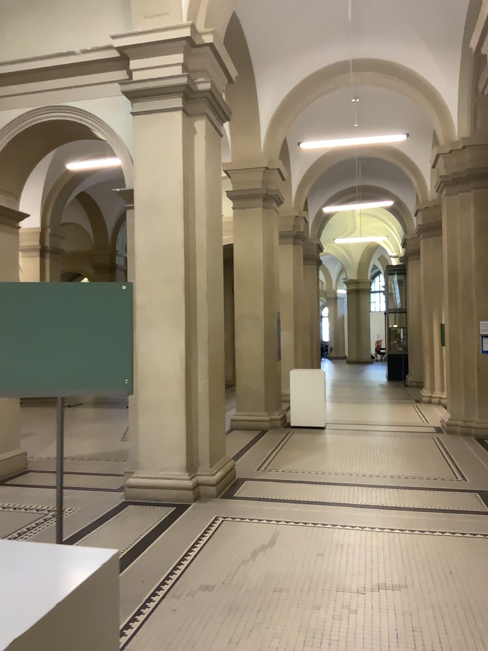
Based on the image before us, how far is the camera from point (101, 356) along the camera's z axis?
193cm

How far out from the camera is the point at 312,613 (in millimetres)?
3145

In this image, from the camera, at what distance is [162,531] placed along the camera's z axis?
4.38 metres

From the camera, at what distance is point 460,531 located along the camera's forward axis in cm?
437

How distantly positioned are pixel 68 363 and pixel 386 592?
2602 mm

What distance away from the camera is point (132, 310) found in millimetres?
2004

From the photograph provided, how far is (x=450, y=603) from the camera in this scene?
10.7 ft

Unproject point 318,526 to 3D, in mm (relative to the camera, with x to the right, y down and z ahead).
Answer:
(620, 1726, 4516)

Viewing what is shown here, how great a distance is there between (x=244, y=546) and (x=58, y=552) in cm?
284

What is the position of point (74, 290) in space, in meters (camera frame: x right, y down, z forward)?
(-0.60, -0.10, 1.93)

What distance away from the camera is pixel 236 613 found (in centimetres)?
315

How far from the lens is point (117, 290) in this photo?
76.7 inches

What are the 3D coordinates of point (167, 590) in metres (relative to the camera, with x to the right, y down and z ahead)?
(-0.47, 1.71, 3.43)

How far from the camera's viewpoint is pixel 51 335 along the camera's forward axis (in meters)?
1.92
